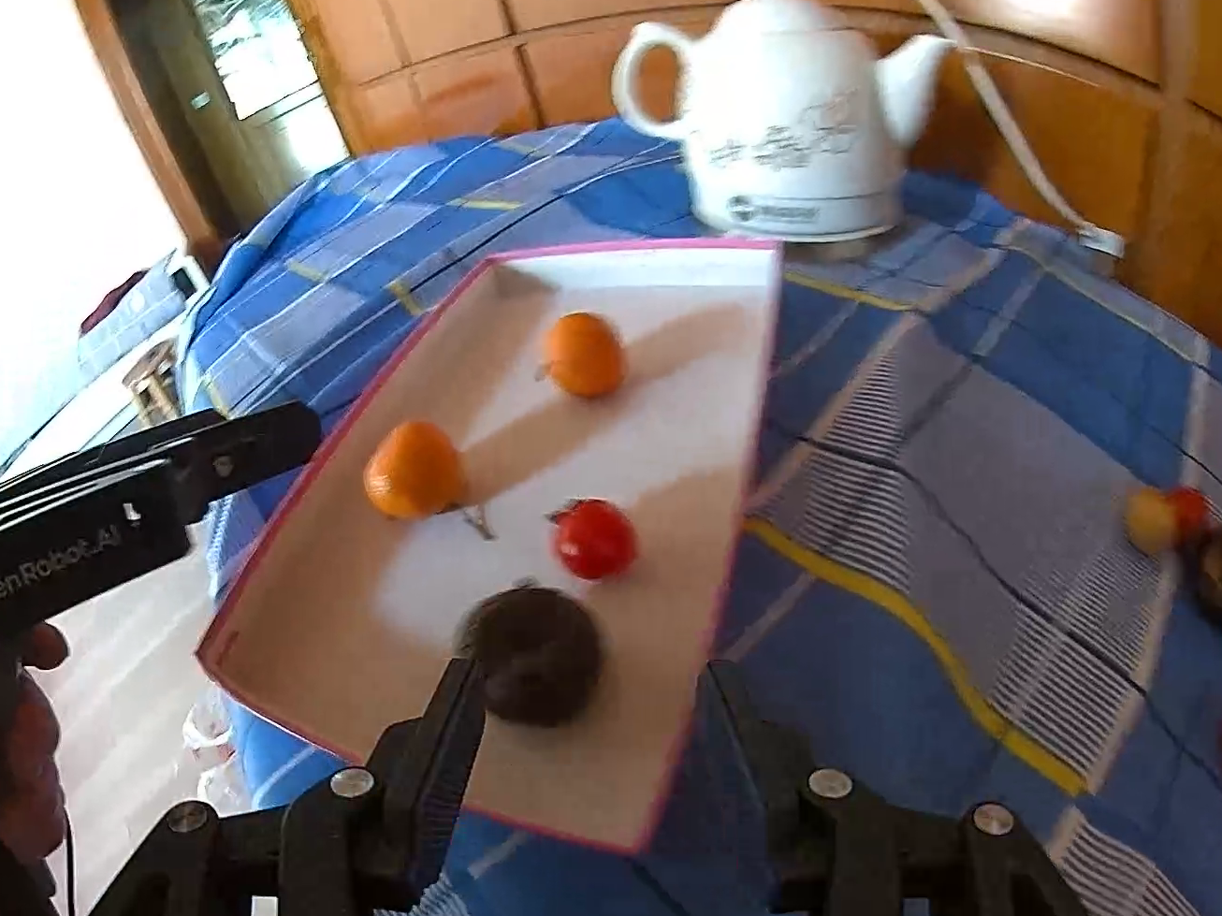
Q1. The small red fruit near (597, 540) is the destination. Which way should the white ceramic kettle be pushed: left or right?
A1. left

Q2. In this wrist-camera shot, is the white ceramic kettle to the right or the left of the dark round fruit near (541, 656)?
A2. right

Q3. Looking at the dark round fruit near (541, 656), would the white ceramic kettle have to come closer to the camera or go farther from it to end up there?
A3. closer

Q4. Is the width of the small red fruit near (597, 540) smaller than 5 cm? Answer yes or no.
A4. yes

